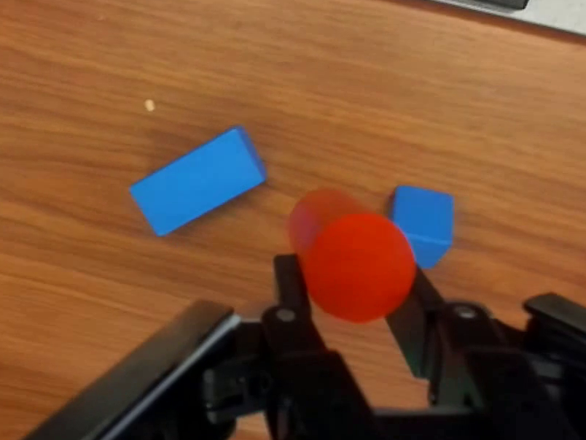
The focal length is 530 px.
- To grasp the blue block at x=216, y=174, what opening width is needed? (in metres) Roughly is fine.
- 0.03 metres
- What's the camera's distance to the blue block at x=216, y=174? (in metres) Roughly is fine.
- 0.26 metres
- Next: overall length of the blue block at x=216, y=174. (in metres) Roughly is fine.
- 0.06 metres
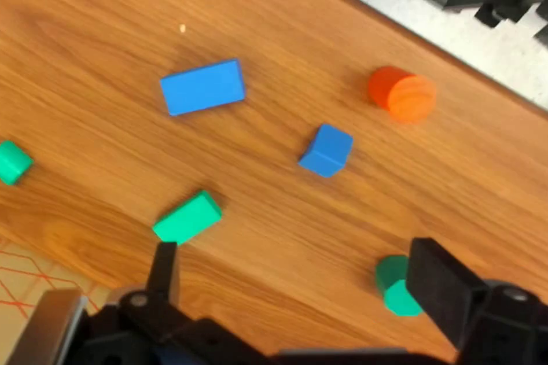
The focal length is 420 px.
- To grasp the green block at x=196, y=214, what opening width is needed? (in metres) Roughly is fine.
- 0.03 metres
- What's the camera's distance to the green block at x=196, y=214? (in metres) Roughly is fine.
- 0.38 metres
